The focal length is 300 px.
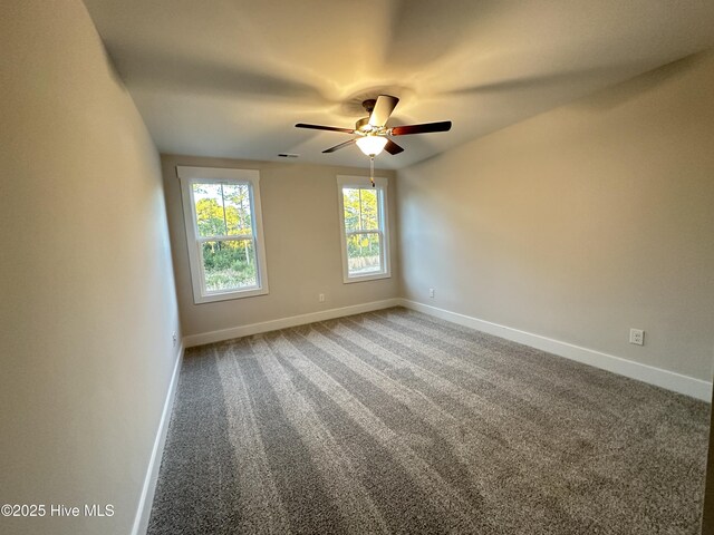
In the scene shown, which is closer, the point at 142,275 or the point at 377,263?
the point at 142,275

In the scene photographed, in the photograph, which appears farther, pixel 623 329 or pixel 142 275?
pixel 623 329

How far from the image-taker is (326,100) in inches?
92.7

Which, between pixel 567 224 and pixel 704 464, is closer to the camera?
pixel 704 464

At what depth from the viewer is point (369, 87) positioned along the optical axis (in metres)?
2.18

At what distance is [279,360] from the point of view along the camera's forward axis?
3146mm

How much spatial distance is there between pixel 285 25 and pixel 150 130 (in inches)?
76.3

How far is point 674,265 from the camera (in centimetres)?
218

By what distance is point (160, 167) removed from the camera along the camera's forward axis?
3.26 meters

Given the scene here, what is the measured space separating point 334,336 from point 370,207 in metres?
2.24

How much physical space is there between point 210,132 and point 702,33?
3.60 m

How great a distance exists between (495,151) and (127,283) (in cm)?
354

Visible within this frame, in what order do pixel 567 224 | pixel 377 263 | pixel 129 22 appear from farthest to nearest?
pixel 377 263
pixel 567 224
pixel 129 22

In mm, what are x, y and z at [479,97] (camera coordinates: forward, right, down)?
(2412, 996, -1387)

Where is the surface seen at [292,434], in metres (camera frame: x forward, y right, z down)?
(1.97, -0.43, 1.11)

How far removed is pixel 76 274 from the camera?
100cm

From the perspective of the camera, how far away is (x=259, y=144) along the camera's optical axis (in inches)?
129

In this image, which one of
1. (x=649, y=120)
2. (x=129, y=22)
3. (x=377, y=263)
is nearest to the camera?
(x=129, y=22)

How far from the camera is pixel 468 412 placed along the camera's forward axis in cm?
210

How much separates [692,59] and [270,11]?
8.83 ft

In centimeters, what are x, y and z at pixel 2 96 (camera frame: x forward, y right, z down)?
(70, -83, -40)

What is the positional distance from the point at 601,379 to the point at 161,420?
3383 mm

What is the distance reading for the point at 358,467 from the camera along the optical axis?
1664mm
